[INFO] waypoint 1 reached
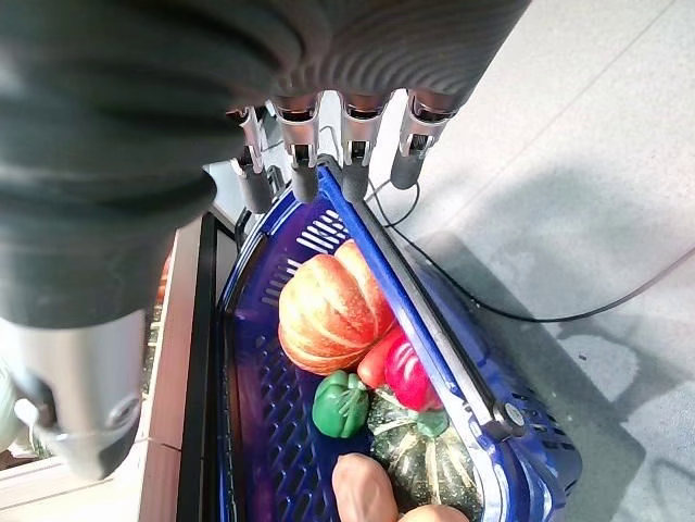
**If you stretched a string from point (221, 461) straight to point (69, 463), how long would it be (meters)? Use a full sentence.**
In the real scene, point (221, 461) and point (69, 463) are separated by 0.35 metres, point to point.

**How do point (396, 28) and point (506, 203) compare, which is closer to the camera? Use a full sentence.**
Point (396, 28) and point (506, 203) differ in depth, and the closer of them is point (396, 28).

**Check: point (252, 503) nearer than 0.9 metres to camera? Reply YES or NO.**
YES

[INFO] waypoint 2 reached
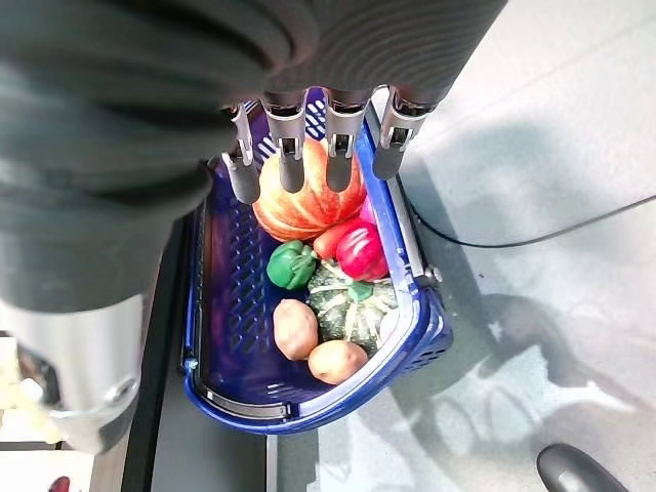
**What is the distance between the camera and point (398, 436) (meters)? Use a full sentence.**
The distance from the camera to point (398, 436) comes out to 0.58 metres.

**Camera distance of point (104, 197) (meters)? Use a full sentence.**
The distance from the camera to point (104, 197) comes out to 0.05 metres.

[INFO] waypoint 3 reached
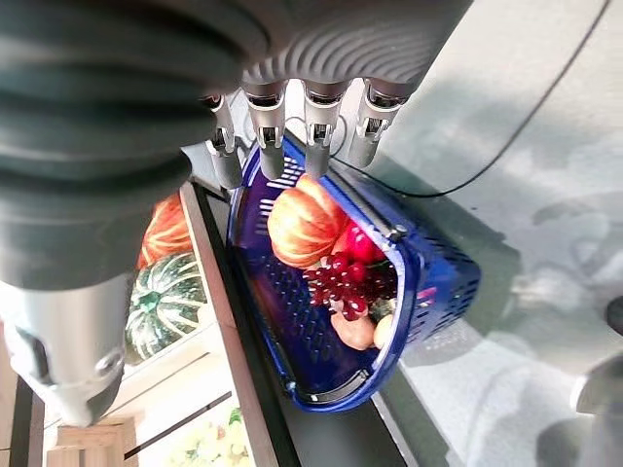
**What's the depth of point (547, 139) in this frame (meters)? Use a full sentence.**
In camera coordinates, point (547, 139) has a depth of 0.52 metres.

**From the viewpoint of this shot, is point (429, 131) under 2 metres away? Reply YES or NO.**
YES

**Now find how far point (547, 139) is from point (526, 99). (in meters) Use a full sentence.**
The 3D distance between point (526, 99) and point (547, 139) comes to 0.09 metres.

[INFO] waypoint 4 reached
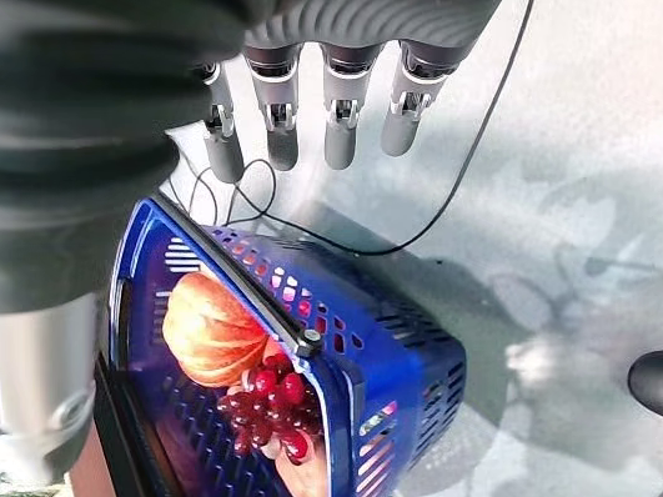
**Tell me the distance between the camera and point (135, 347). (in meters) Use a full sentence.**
Looking through the camera, point (135, 347) is about 0.58 metres away.

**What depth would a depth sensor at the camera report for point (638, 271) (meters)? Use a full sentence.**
The distance between the lens and point (638, 271) is 0.45 metres.

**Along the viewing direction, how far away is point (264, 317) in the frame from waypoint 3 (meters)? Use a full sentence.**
Point (264, 317) in the frame from waypoint 3 sits 0.55 metres from the camera.

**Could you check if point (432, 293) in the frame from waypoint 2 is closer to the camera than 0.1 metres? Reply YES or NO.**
NO

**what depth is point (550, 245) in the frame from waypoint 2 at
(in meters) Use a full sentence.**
Seen from the camera, point (550, 245) in the frame from waypoint 2 lies at a depth of 0.52 metres.

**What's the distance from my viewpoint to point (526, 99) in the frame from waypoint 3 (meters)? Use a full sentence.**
The z-distance from the camera to point (526, 99) in the frame from waypoint 3 is 0.55 metres.

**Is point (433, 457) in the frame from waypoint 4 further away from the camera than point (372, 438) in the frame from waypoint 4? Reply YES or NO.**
YES

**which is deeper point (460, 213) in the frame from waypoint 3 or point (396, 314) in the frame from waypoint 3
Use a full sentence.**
Of point (460, 213) in the frame from waypoint 3 and point (396, 314) in the frame from waypoint 3, the one with the larger depth is point (460, 213) in the frame from waypoint 3.

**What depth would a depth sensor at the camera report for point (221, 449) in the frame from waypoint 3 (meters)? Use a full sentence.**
From the lens, point (221, 449) in the frame from waypoint 3 is about 0.55 metres away.

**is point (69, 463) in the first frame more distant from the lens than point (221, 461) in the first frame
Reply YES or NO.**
NO

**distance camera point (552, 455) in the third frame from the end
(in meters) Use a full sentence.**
From where the picture was taken, point (552, 455) in the third frame from the end is about 0.44 metres away.

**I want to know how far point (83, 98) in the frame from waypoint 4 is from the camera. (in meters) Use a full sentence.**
Point (83, 98) in the frame from waypoint 4 appears at a camera distance of 0.05 metres.

